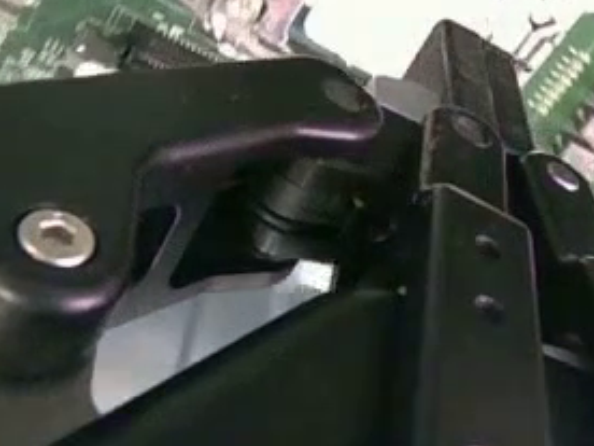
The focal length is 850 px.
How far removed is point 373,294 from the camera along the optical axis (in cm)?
8.9

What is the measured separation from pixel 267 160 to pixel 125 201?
0.082 feet

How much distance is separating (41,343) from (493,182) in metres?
0.062

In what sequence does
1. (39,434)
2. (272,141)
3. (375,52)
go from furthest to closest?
1. (375,52)
2. (272,141)
3. (39,434)

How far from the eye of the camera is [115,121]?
8.9 cm

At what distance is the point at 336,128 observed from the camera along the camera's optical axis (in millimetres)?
108

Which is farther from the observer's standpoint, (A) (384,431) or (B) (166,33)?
(B) (166,33)

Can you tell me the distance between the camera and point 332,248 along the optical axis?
0.114 m

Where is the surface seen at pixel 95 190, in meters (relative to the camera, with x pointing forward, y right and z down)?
(0.080, -0.018, -0.003)

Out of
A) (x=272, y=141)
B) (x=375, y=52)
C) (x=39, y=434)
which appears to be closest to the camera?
(x=39, y=434)

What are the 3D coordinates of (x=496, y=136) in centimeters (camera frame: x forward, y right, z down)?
(12.1, 2.9, -1.2)

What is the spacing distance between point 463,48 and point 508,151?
2.8 cm

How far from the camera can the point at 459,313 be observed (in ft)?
0.263

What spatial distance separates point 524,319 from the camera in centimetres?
8.3

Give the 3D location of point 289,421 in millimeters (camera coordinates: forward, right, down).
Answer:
(72, 0, 16)

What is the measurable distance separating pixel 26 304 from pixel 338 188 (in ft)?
0.158

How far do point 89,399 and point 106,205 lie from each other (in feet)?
0.054

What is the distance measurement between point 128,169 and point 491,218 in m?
0.041

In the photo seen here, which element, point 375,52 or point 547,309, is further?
point 375,52

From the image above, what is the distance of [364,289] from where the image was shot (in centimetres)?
9.0

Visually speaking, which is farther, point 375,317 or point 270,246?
point 270,246

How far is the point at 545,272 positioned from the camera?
0.342 ft

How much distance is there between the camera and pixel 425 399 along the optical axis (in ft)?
0.229
